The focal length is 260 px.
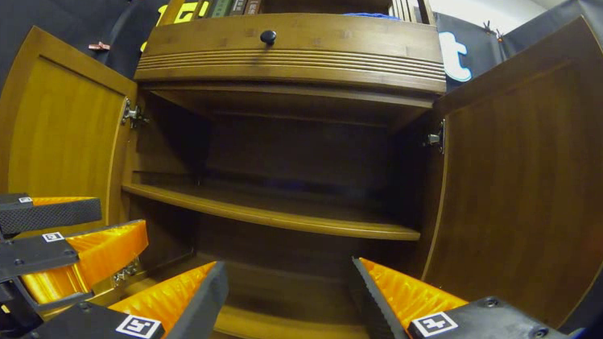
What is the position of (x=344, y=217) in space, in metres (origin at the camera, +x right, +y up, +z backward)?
(0.077, -0.097, -0.442)

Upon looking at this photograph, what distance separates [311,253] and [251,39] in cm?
60.5

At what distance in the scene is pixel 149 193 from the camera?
15.72 inches

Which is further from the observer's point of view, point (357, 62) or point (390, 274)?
point (357, 62)

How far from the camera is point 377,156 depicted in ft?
2.176

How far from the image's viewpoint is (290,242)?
0.686 meters

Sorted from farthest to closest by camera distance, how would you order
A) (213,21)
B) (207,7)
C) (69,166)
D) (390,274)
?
1. (207,7)
2. (213,21)
3. (69,166)
4. (390,274)

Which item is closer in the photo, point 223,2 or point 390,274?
point 390,274

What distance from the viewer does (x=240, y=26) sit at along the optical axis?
1.241ft

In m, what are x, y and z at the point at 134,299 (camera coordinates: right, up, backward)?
(-0.073, -0.070, -0.085)

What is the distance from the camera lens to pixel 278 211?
1.403ft

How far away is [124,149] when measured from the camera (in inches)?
15.67

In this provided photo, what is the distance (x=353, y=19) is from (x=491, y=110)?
28.3 centimetres

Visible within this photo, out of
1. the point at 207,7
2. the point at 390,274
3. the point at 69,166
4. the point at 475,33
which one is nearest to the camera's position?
the point at 390,274

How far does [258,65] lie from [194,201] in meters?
0.270

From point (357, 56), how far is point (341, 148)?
1.134 feet

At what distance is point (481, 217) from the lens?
22.7 cm

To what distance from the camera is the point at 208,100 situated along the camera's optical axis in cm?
49.6

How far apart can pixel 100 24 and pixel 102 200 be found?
953 mm

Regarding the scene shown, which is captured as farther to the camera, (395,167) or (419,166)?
(395,167)

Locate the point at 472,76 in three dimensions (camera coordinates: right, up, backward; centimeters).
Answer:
(75.6, 43.5, -87.6)

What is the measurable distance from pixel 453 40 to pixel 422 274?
1.117 m

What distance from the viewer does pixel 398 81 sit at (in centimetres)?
34.0
